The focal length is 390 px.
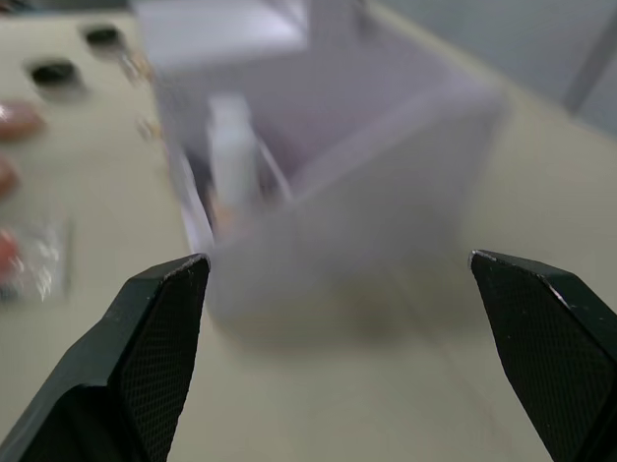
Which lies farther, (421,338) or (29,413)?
(421,338)

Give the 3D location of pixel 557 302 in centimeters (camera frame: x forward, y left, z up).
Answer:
(6.8, -4.4, -1.3)

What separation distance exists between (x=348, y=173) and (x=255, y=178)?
5.0 cm

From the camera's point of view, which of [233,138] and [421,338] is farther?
[421,338]

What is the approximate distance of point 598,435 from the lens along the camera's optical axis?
0.060 m

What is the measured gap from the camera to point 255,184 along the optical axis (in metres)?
0.206

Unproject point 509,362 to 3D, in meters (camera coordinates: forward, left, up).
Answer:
(0.084, -0.044, -0.029)

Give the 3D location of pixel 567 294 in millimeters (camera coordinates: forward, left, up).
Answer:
(69, -47, -11)

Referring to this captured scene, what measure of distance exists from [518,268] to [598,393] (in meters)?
0.028

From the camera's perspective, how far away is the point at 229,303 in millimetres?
248

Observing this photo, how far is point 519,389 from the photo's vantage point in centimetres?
8.0

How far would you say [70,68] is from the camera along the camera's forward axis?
18.65 inches

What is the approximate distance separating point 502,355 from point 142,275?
80 millimetres

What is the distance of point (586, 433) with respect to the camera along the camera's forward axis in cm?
6.1

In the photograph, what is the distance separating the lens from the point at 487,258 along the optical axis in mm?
94

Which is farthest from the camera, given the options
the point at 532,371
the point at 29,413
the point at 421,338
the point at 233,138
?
the point at 421,338

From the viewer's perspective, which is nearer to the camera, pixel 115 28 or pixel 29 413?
pixel 29 413

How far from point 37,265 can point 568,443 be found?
1.099ft

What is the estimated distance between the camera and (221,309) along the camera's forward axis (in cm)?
24.9

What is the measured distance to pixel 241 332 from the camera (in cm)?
25.9

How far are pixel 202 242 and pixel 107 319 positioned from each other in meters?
0.164

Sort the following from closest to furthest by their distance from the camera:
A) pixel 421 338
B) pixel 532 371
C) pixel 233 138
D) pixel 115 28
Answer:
pixel 532 371
pixel 233 138
pixel 421 338
pixel 115 28
